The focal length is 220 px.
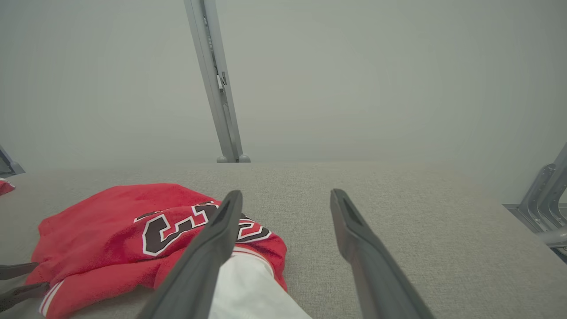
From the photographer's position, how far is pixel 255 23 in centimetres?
53.4

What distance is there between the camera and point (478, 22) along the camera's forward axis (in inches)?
18.59

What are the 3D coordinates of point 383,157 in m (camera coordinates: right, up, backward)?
(0.317, 0.062, -0.691)

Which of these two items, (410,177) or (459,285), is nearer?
(459,285)

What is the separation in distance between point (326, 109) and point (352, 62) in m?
0.134

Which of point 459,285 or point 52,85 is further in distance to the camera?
point 52,85

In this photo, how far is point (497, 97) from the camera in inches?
21.61

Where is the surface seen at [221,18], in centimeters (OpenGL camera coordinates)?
(-15.5, 39.9, -53.6)

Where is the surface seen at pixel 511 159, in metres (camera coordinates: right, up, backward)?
(0.694, 0.056, -0.634)

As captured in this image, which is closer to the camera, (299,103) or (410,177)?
(410,177)

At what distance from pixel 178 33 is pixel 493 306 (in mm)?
768

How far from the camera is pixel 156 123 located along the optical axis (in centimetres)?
70.3

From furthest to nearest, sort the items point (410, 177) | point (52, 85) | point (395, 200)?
point (52, 85)
point (410, 177)
point (395, 200)

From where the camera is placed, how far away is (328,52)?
551 mm

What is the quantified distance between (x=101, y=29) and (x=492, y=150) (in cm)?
116.1

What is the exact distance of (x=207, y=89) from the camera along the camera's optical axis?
0.631 m

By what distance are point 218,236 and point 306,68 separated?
0.594 m

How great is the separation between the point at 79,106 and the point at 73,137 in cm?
14.0

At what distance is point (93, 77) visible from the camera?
636 millimetres

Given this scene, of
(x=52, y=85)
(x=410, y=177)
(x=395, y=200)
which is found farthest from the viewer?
(x=52, y=85)

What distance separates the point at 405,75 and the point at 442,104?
13.6 cm

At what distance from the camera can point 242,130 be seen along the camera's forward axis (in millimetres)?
702

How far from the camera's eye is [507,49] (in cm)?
48.9
